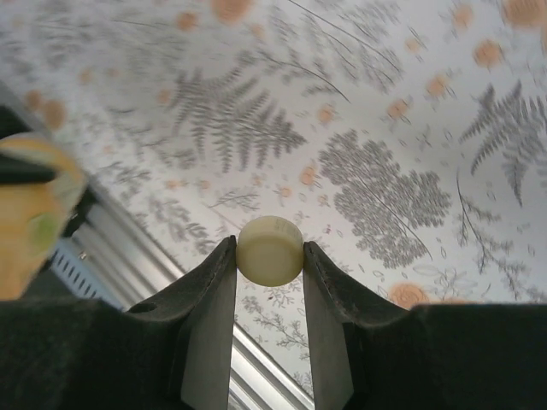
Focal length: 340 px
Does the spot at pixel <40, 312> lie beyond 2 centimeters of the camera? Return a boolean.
True
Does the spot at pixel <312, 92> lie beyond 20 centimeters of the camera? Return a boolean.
True
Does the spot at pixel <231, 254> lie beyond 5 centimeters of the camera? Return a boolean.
True
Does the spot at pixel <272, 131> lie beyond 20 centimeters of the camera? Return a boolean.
True
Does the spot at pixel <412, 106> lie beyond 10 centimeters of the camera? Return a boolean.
True
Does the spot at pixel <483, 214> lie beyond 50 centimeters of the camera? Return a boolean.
False
